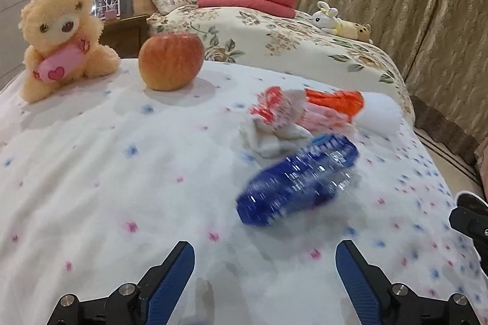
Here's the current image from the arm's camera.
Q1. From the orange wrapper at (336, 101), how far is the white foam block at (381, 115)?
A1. Estimated: 78 mm.

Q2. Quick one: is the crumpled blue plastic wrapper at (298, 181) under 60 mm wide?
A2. Yes.

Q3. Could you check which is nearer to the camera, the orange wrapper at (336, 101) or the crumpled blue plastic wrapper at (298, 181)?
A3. The crumpled blue plastic wrapper is nearer the lens.

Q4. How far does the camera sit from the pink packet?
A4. Close to 253 mm.

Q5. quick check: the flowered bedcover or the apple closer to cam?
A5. Closer: the flowered bedcover

